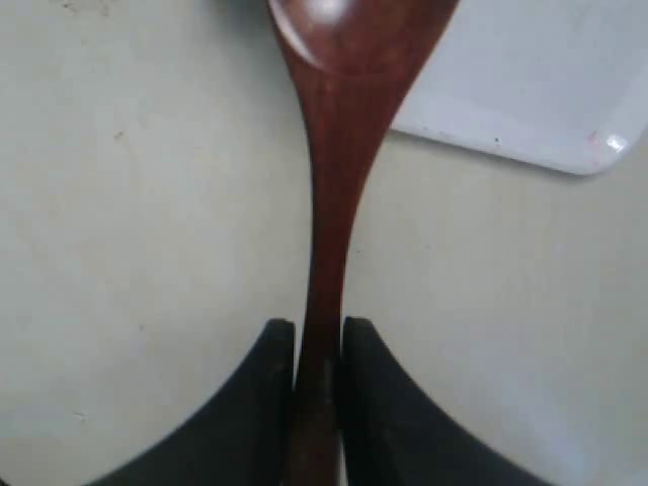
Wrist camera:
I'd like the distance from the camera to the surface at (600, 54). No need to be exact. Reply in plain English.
The surface at (600, 54) is at a depth of 26 centimeters.
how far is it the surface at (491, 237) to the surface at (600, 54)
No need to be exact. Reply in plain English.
The direct distance between the surface at (491, 237) and the surface at (600, 54) works out to 11 centimeters.
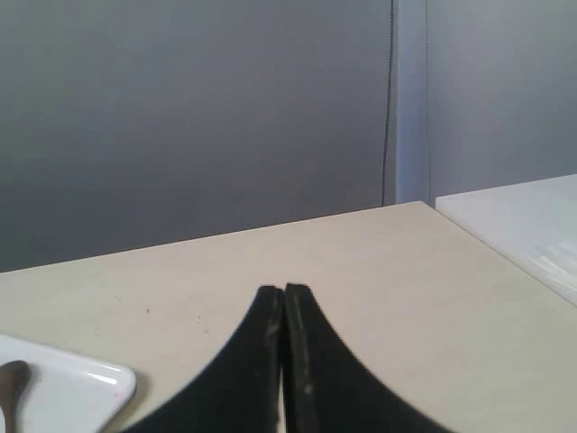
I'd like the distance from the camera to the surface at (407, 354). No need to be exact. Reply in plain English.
The surface at (407, 354) is at a depth of 41 centimeters.
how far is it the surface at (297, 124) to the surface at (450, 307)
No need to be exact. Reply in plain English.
The direct distance between the surface at (297, 124) and the surface at (450, 307) works out to 56 centimeters.
